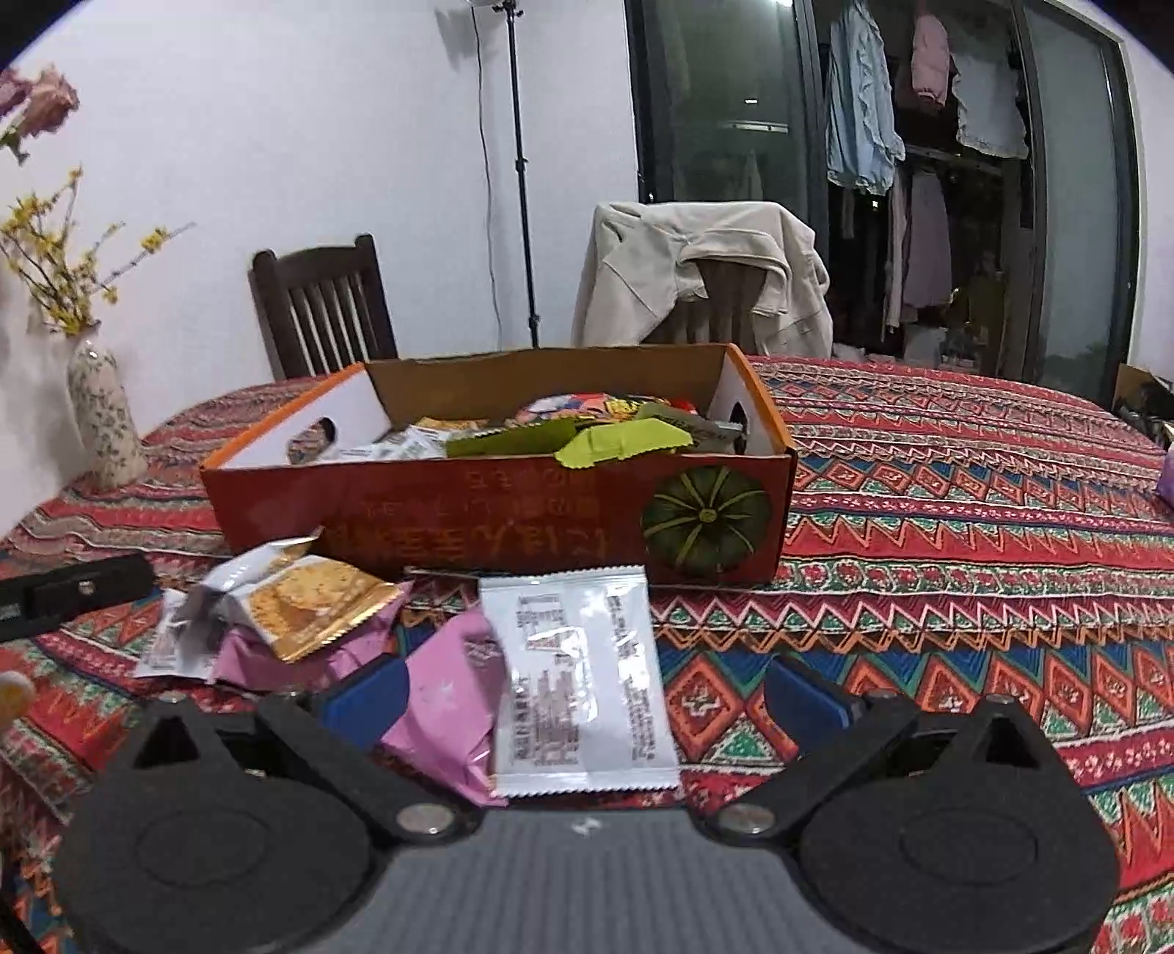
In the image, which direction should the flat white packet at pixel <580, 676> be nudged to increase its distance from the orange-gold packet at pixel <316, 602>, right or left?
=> Right.
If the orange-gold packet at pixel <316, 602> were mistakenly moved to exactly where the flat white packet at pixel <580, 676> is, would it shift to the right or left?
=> Right.
